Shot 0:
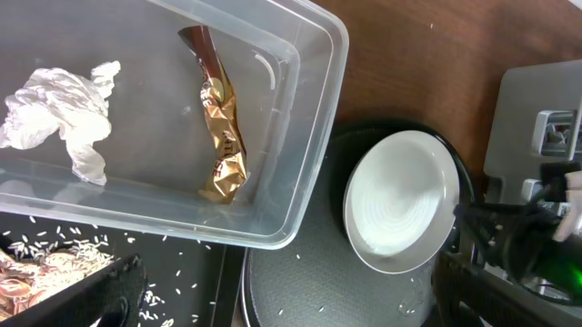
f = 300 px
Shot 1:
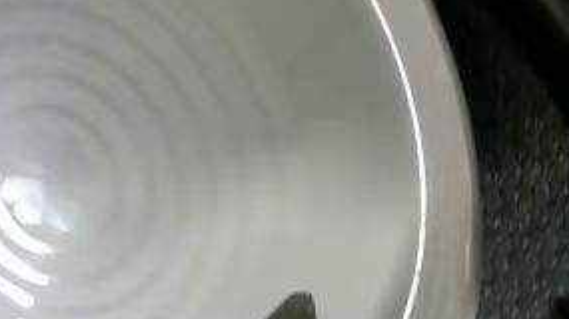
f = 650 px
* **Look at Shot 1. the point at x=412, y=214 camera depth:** 12.3 cm
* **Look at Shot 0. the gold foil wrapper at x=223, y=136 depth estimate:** 27.5 cm
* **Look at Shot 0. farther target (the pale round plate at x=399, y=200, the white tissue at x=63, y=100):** the pale round plate
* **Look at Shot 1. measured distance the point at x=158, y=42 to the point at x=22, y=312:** 7.3 cm
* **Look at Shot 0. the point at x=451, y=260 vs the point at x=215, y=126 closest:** the point at x=451, y=260
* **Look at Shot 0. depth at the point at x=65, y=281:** 25.4 cm
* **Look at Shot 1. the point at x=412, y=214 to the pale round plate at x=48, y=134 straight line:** 8.2 cm
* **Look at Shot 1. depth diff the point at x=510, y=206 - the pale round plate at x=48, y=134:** -3.0 cm
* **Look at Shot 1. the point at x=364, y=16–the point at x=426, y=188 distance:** 3.4 cm
